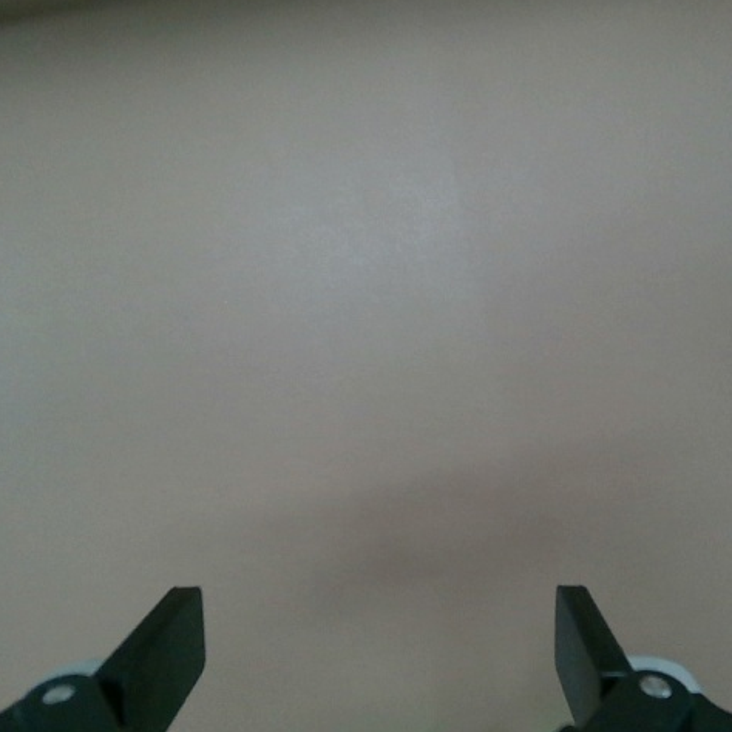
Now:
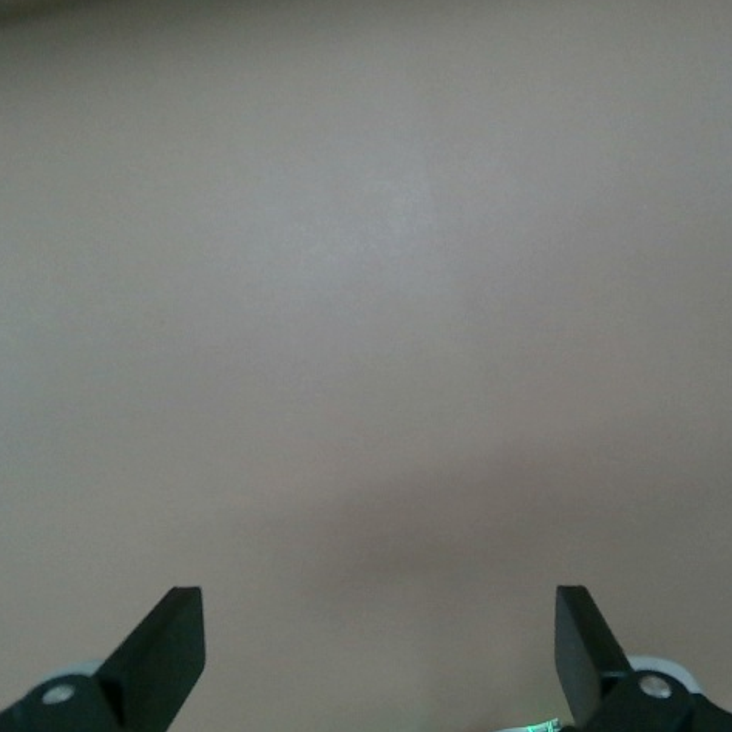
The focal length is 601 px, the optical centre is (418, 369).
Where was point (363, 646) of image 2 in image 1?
[371, 646]
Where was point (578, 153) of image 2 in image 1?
[605, 166]
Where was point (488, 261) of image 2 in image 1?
[512, 269]
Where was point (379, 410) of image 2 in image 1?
[397, 412]
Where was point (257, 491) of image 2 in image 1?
[272, 488]
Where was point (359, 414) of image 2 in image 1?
[377, 415]
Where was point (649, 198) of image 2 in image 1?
[673, 214]
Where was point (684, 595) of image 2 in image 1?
[692, 609]
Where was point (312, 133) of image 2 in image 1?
[344, 135]
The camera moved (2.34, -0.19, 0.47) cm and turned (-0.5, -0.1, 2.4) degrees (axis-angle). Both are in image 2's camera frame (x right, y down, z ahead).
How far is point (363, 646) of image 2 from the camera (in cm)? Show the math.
Same point in image 1: (371, 646)
Lens distortion: small
With the camera's turn undone = (371, 646) rotated by (0.5, 0.1, -2.4) degrees = (384, 641)
Shift in x = 384 − 363 = 21 px
Pixels from centre = 384 − 418 = -34 px
Depth = (focal length × move right − pixels from centre × move ahead) / shift = (601 × 2.34 − (-34) × 0.47) / 21 = (1406.34 − (-15.98)) / 21 = 1422.32 / 21 = 67.7 cm
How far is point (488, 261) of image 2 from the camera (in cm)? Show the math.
Same point in image 1: (512, 269)
Lens distortion: small
With the camera's turn undone = (512, 269) rotated by (0.5, 0.1, -2.4) degrees = (509, 260)
Shift in x = 509 − 488 = 21 px
Pixels from centre = 509 − 418 = 91 px
Depth = (focal length × move right − pixels from centre × move ahead) / shift = (601 × 2.34 − 91 × 0.47) / 21 = (1406.34 − 42.77) / 21 = 1363.57 / 21 = 64.9 cm
